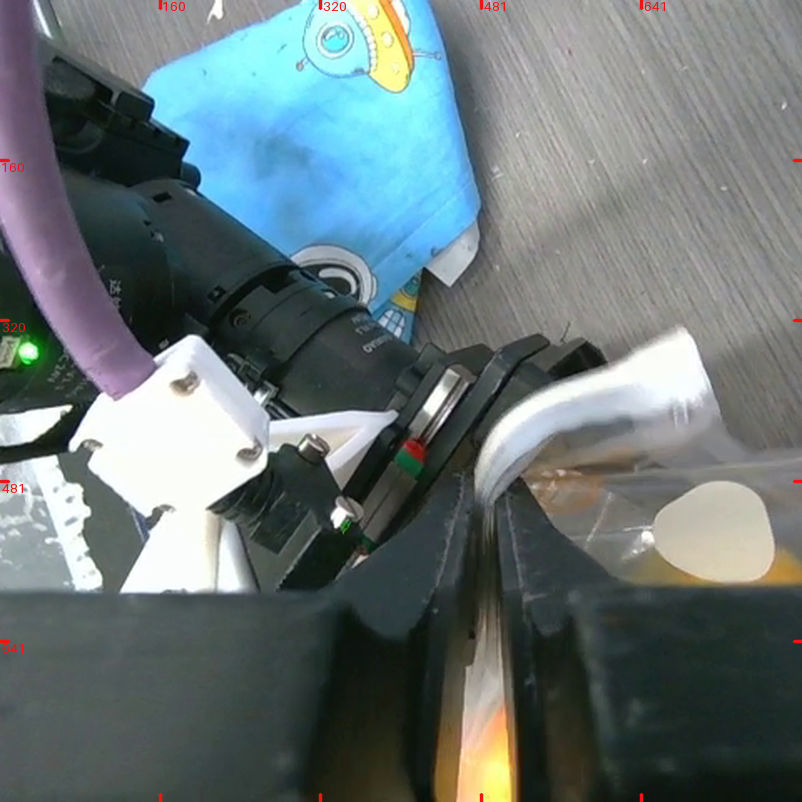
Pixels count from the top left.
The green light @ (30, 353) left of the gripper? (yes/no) yes
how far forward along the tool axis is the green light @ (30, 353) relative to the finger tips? 0.5 cm
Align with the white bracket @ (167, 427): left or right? left
